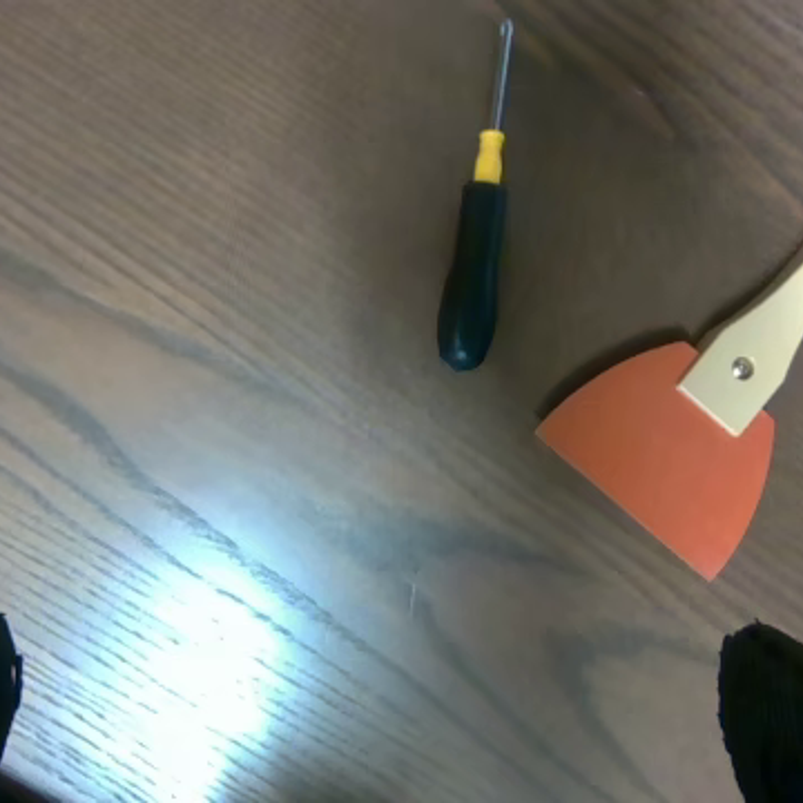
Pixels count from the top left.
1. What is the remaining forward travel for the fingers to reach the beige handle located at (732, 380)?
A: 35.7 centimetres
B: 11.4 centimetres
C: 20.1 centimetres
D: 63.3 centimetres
C
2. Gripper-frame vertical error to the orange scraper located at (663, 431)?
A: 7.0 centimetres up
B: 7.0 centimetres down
B
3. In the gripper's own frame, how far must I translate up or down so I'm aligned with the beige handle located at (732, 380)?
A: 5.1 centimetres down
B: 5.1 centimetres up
A
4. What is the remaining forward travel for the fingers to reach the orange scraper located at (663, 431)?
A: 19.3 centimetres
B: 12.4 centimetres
A
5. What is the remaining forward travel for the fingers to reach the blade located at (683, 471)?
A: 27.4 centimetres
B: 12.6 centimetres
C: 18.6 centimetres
C
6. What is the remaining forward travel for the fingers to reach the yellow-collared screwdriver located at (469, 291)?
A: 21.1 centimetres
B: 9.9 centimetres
A
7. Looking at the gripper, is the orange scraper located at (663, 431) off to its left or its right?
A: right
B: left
A
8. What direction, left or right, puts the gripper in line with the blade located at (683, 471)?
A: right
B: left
A
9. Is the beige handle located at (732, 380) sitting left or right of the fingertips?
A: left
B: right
B
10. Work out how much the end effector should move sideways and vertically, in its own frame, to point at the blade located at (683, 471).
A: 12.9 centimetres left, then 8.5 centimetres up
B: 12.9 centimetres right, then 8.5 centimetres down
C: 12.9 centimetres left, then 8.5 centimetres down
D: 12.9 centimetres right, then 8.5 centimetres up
B
